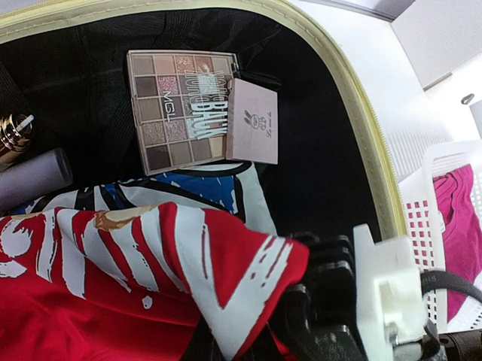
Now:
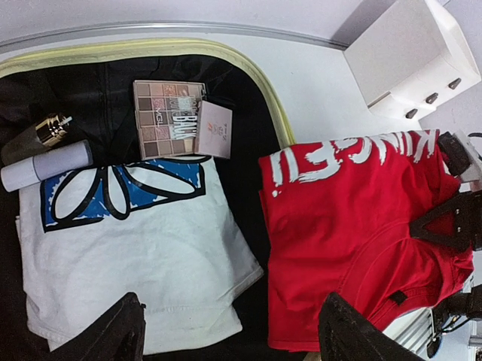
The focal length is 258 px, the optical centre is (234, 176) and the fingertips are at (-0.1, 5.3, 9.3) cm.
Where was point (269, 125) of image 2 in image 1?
[339, 114]
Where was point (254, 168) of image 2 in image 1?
[315, 177]
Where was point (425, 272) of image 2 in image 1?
out of view
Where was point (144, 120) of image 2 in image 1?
[145, 112]
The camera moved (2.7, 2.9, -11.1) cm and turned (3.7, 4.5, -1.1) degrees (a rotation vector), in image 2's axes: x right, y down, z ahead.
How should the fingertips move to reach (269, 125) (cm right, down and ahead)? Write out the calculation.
Match in image 1: (339, 114)
Lens distortion: too large to triangulate
Estimated depth ≈ 30.1 cm
Right of the camera ≈ 4.1 cm
Down from the camera ≈ -6.1 cm
Offset = (right, down, depth) - fingertips = (4.1, -6.1, 30.1) - (-0.1, 5.3, 9.3) = (4.2, -11.4, 20.8) cm
Between the fingers? no
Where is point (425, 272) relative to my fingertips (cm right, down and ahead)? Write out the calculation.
Match in image 1: out of view, so can't triangulate
Estimated depth ≈ 22.7 cm
Right of the camera ≈ 22.1 cm
Down from the camera ≈ 11.1 cm
Offset = (right, down, depth) - fingertips = (22.1, 11.1, 22.7) - (-0.1, 5.3, 9.3) = (22.2, 5.8, 13.4) cm
Between the fingers? no
